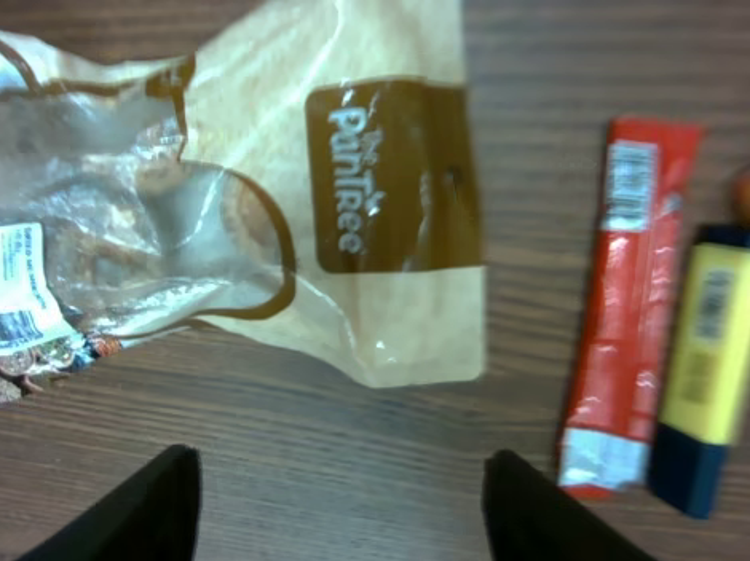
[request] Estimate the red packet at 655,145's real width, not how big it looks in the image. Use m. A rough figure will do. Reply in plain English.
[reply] Just about 0.03 meters.
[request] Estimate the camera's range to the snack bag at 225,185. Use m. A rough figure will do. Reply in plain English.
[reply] The camera is 0.20 meters from the snack bag at 225,185.
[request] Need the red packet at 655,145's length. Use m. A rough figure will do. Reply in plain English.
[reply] Around 0.15 meters long.
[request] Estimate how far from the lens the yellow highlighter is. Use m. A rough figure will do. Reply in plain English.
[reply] That's 0.19 meters.
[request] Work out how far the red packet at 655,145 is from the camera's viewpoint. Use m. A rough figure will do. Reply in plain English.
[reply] It's about 0.19 meters away.
